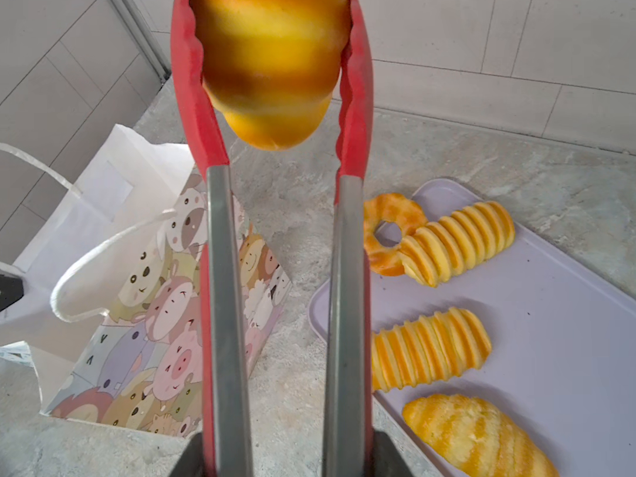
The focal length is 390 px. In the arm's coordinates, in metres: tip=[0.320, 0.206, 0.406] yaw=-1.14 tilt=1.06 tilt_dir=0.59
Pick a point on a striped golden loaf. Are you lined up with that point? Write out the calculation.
Striped golden loaf: pixel (468, 430)
Where the gripper would land if lowered straight down: (284, 458)
Offset right in the picture ~ 0.088 m
Offset up in the picture ~ 0.044 m
Picture right, in the arm's axes = (cos(yaw), sin(yaw)) = (cos(-1.14), sin(-1.14)) = (0.418, -0.909)
Picture up, in the arm's axes = (-sin(yaw), cos(yaw)) = (0.909, 0.418)
Move = offset right * picture right + offset up * picture up = 0.088 * (0.418, -0.909) + 0.044 * (0.909, 0.418) = (0.077, -0.062) m
New position = tip + move = (0.320, 0.206) + (0.077, -0.062) = (0.397, 0.144) m
Length of the move = sqrt(0.077**2 + (-0.062)**2) = 0.099 m
Lined up (within 0.02 m)? 0.099 >= 0.02, so no
